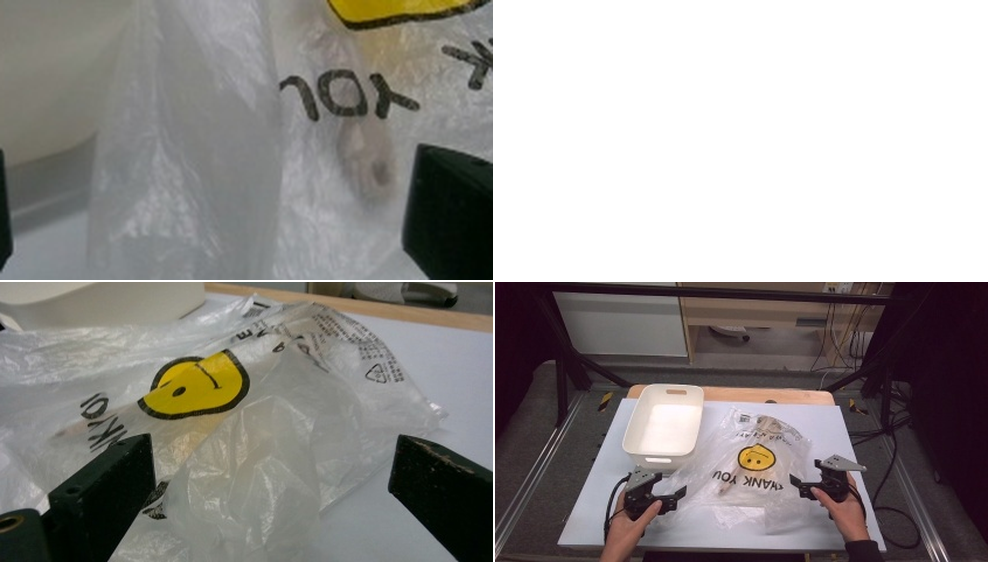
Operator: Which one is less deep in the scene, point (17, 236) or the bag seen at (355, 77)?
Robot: Point (17, 236)
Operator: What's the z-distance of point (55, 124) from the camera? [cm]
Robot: About 16.9cm
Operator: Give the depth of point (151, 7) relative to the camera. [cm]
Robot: About 27.3cm
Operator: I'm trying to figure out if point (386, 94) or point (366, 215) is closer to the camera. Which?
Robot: Point (366, 215)
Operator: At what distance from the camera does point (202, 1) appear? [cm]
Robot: About 29.1cm
